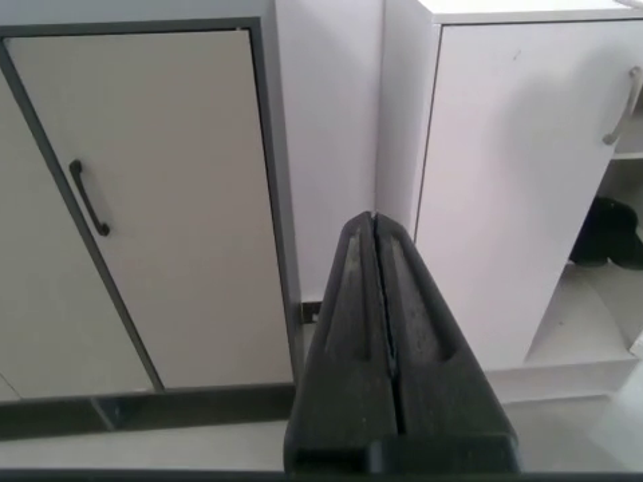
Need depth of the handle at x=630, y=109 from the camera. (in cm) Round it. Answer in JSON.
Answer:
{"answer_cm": 51}
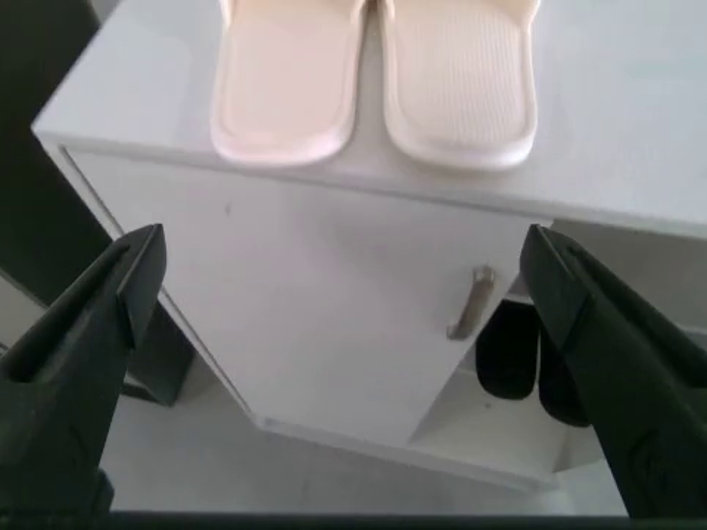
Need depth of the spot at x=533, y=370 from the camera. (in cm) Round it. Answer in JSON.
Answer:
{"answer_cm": 65}
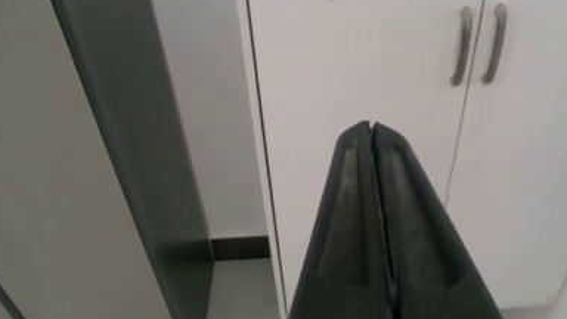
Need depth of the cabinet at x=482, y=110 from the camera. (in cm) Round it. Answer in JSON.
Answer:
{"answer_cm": 60}
